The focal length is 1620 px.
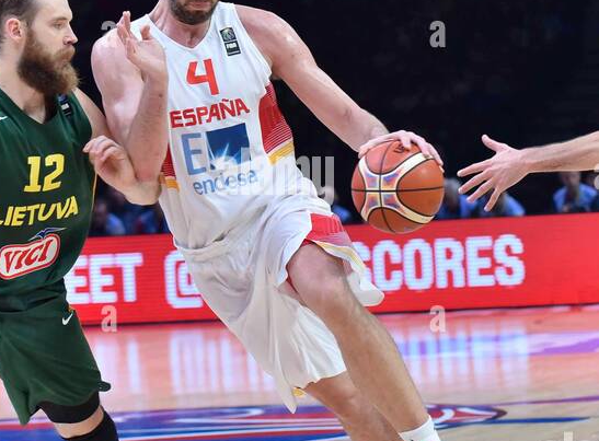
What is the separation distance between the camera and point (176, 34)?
18.3 feet

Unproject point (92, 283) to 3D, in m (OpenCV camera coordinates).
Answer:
(-2.14, 0.66, 16.76)

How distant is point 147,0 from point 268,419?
1334 centimetres

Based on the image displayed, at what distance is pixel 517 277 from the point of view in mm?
16282

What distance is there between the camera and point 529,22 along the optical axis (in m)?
21.5

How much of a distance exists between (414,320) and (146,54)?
10.9m

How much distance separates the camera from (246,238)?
546 cm

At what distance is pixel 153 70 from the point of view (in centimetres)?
498

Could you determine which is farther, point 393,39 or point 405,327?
point 393,39

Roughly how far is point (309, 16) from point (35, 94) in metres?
16.7

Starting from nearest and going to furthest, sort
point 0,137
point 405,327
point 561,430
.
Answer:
point 0,137, point 561,430, point 405,327

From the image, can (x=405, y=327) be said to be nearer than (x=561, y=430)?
No

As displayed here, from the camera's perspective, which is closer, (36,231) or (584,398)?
(36,231)

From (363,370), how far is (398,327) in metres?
9.75

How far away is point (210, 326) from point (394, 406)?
1101cm

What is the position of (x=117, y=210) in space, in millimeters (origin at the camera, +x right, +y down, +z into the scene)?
(-2185, -118, 19501)

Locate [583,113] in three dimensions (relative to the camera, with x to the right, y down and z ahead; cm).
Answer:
(370, -140, 2125)

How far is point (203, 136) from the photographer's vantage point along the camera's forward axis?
5.50 m

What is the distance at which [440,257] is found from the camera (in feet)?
53.7

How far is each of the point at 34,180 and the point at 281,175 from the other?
3.18 feet

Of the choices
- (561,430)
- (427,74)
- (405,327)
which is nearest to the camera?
(561,430)

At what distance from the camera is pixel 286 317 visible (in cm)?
544

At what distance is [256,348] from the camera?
5.55 metres
